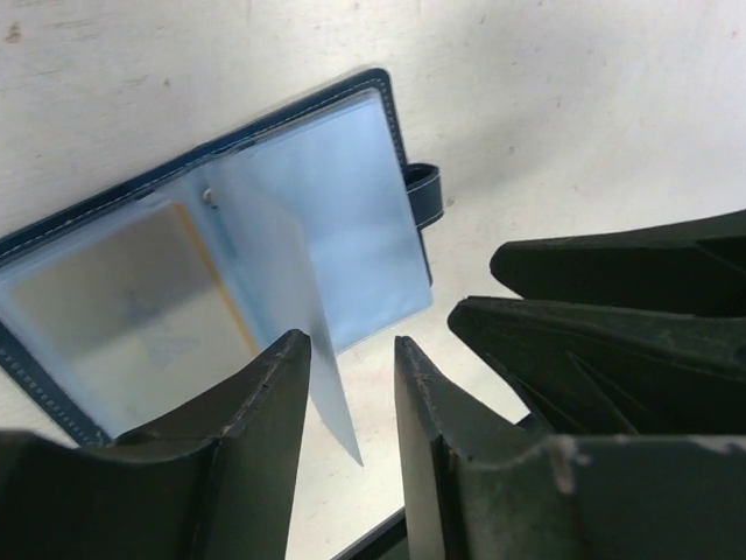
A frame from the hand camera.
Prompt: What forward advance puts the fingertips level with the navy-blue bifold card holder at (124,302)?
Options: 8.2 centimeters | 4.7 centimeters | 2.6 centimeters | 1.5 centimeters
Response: 1.5 centimeters

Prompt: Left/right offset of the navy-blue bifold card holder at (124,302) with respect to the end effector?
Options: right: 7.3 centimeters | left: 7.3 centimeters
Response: left: 7.3 centimeters

